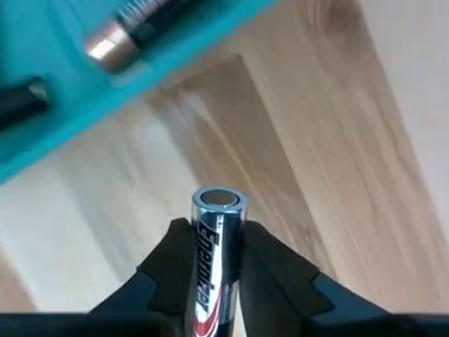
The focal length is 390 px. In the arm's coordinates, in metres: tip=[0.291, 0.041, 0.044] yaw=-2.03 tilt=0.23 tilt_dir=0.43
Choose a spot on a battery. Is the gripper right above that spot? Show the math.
Battery: at (217, 270)
Where the gripper would land: (218, 244)
Gap right in the image ≈ 0.002 m
Gap up in the image ≈ -0.001 m
Image right, in the arm's axes = (cos(yaw), sin(yaw)) = (cos(-2.03), sin(-2.03)) = (-0.443, -0.896)
Image up, in the arm's axes = (-sin(yaw), cos(yaw)) = (0.896, -0.443)
Move = gap right × image right + gap up × image up = 0.002 × (-0.443, -0.896) + (-0.001) × (0.896, -0.443) = (-0.002, -0.001) m
New position = tip + move = (0.291, 0.041) + (-0.002, -0.001) = (0.289, 0.040) m
Distance to move = √((-0.002)² + (-0.001)²) = 0.002 m
Lined up (within 0.02 m)? 0.002 < 0.02, so yes
